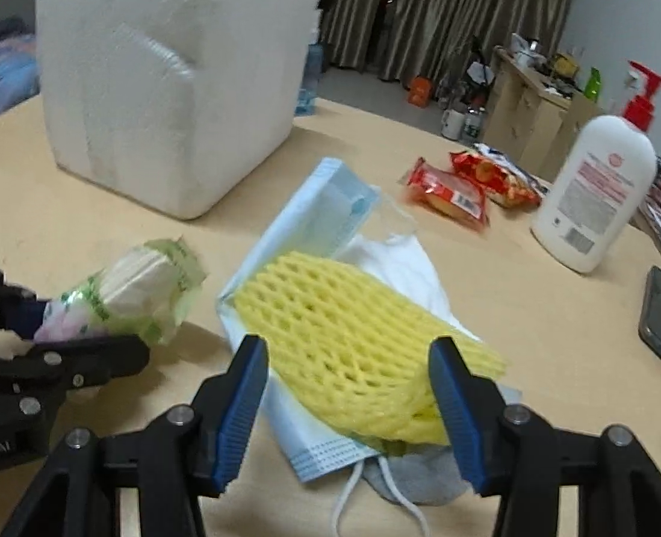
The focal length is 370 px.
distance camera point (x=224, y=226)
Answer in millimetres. 227
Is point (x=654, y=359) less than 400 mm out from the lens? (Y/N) Y
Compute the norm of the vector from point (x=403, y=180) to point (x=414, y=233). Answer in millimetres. 74
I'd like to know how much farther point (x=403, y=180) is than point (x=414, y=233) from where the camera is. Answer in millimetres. 53
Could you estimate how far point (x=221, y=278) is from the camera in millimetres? 196
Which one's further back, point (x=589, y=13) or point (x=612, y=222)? point (x=589, y=13)
